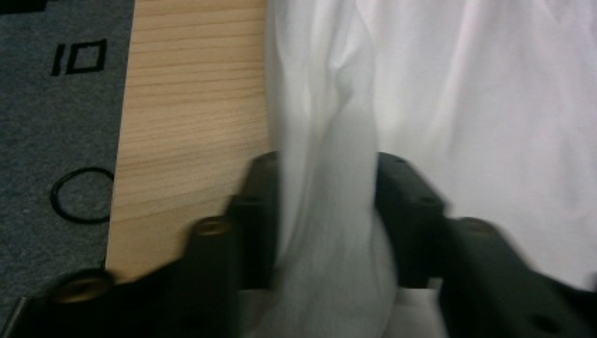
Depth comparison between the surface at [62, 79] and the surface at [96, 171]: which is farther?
the surface at [62, 79]
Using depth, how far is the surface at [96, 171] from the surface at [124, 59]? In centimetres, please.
roughly 35.5 cm
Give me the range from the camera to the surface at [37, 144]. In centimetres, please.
roughly 76.3 cm
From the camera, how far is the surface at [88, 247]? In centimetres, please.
roughly 66.4 cm
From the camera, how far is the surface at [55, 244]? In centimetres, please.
roughly 66.5 cm
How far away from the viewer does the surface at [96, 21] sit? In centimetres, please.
roughly 94.7 cm
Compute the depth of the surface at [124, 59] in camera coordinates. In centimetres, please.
roughly 88.3 cm
